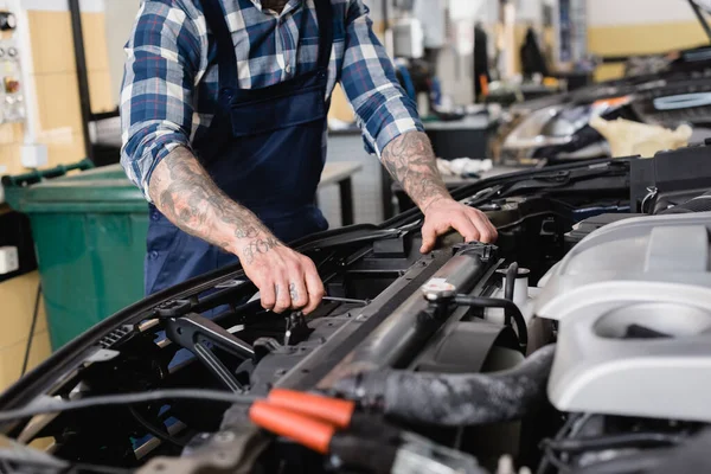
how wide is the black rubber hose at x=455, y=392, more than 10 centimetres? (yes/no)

no

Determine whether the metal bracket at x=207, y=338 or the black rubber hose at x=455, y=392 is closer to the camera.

Closer: the black rubber hose

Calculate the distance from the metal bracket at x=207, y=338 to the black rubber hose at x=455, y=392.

Estimated: 60.4 centimetres.

